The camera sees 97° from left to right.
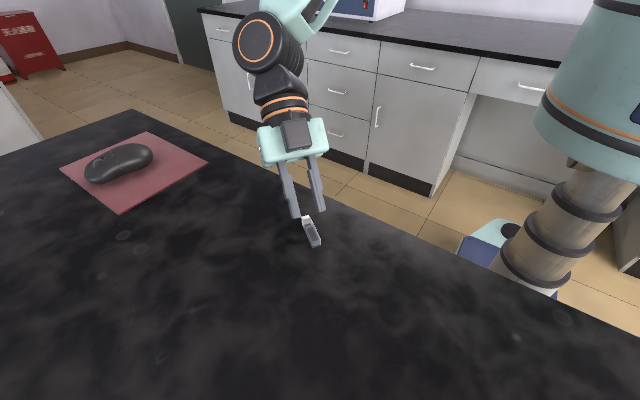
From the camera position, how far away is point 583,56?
45.1cm

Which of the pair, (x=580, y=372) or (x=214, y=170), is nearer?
(x=580, y=372)

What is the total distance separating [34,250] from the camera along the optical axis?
38.1 centimetres

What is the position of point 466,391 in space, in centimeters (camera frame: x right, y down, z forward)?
(13.5, 17.7, 26.0)

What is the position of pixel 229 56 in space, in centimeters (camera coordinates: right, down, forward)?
(-62.8, -99.6, 195.5)

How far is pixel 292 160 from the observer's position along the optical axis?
0.392 m

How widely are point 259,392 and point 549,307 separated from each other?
0.327 metres

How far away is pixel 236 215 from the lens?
1.410ft

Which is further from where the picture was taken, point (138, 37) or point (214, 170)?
point (138, 37)

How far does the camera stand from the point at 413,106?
1409mm

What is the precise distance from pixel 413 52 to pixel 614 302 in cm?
138.0

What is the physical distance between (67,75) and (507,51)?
14.349 ft

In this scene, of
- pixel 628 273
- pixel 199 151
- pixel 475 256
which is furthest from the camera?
pixel 628 273

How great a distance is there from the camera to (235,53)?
35.6cm

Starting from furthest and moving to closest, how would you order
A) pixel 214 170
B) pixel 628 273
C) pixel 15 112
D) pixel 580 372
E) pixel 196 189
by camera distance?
pixel 15 112 > pixel 628 273 > pixel 214 170 > pixel 196 189 > pixel 580 372

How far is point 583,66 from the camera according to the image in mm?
450

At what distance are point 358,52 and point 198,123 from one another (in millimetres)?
1577

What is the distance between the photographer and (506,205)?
1.641m

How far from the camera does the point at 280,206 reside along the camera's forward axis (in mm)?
444

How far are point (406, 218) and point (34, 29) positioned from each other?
436.5 cm

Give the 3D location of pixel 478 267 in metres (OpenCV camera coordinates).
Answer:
(0.203, 0.086, 0.360)

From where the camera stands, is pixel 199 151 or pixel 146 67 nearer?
pixel 199 151

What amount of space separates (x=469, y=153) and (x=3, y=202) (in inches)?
79.15
